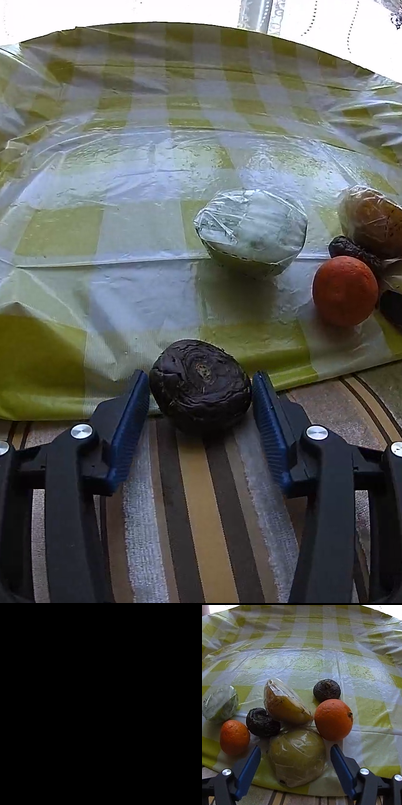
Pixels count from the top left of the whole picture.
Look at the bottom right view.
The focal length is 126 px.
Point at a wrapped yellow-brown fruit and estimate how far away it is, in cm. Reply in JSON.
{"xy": [286, 706], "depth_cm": 10.9}
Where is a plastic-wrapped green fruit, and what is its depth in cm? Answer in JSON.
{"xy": [297, 757], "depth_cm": 10.3}
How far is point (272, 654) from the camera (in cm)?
28.5
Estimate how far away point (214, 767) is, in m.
0.12
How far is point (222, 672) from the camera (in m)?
0.25
